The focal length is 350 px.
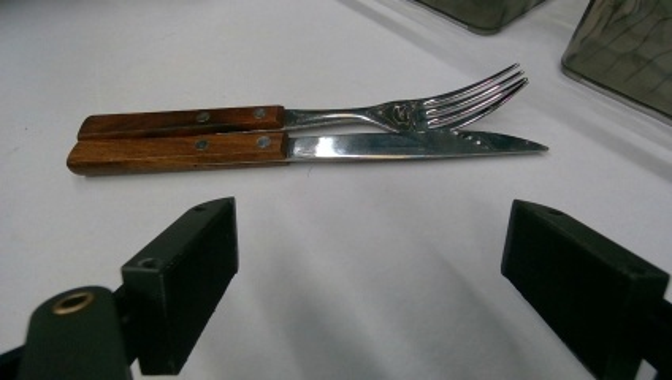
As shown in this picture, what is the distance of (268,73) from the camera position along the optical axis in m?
0.186

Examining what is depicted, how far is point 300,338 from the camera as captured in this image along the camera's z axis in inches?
4.23

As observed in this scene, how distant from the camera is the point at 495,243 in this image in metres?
0.119

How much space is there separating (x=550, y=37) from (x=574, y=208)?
112mm

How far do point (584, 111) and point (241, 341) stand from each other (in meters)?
0.168

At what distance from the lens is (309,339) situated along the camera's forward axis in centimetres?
10.7

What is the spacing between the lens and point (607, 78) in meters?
0.154

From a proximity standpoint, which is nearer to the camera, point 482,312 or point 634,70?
point 482,312

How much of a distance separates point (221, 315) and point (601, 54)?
0.190 meters

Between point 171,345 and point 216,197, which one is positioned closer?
point 171,345

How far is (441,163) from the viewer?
14.0 cm

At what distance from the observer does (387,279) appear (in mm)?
115

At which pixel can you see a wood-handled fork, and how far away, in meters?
(397, 114), 0.154 meters

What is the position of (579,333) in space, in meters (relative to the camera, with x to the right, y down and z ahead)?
(0.048, 0.028, 0.067)

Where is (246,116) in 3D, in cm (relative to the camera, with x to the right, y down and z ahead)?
(-3.9, -3.3, 15.3)

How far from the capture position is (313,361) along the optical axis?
0.103 meters

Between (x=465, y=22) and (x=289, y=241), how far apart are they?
0.159 meters

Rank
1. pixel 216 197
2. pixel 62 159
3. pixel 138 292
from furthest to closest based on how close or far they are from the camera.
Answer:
pixel 62 159, pixel 216 197, pixel 138 292
